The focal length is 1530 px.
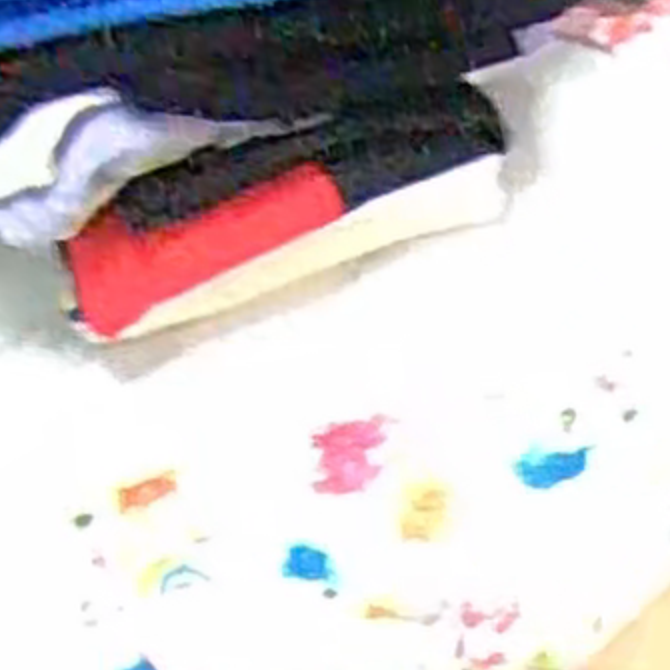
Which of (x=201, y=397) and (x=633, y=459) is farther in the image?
(x=201, y=397)

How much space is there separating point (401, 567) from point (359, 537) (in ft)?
0.069

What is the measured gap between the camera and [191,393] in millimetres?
687

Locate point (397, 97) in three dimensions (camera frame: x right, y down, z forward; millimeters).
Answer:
(28, -109, 701)

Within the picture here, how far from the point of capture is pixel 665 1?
87.8 cm

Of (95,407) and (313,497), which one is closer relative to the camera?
(313,497)

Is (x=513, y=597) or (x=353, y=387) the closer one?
(x=513, y=597)

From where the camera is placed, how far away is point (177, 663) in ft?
1.878

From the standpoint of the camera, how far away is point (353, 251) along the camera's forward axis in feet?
2.411

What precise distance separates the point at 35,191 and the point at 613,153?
41.3cm

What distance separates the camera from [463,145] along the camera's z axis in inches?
28.57

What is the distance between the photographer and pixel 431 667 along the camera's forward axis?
572 mm

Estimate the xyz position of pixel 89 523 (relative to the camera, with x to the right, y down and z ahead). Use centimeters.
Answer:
(-9.8, 7.5, 62.6)

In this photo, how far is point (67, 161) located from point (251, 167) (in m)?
0.082

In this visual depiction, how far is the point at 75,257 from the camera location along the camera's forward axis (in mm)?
706

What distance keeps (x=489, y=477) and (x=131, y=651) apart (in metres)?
0.155

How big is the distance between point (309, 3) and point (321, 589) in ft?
0.810

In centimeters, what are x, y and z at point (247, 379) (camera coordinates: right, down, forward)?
(-3.8, 1.9, 68.1)

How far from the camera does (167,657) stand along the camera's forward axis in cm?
57.4

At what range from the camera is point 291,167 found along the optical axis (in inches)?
27.59

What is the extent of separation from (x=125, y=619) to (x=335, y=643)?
3.26 inches
